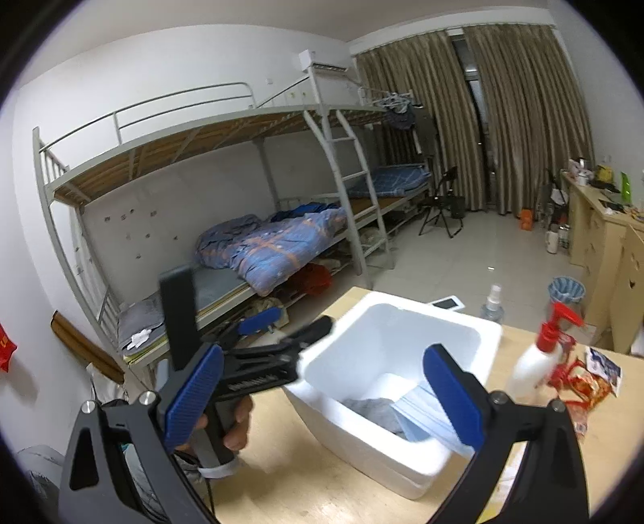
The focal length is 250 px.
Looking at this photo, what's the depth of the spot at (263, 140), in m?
2.298
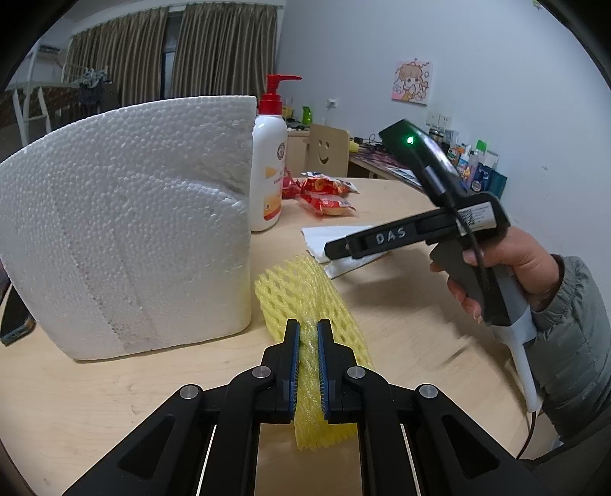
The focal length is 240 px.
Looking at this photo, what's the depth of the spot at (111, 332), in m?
0.112
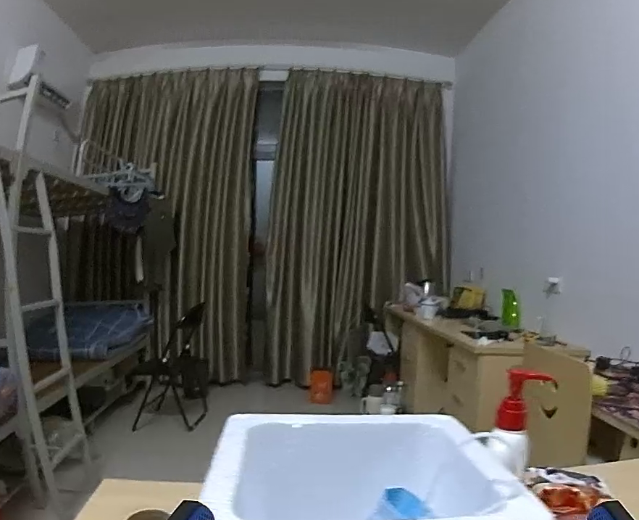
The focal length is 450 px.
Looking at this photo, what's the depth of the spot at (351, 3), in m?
3.159
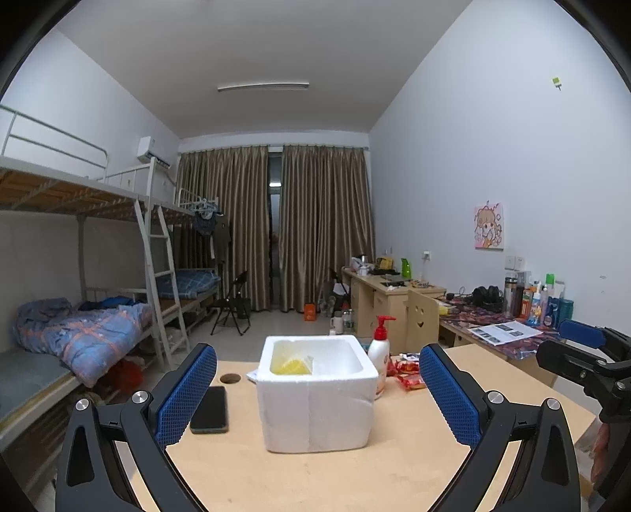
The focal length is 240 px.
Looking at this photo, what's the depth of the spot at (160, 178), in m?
2.978
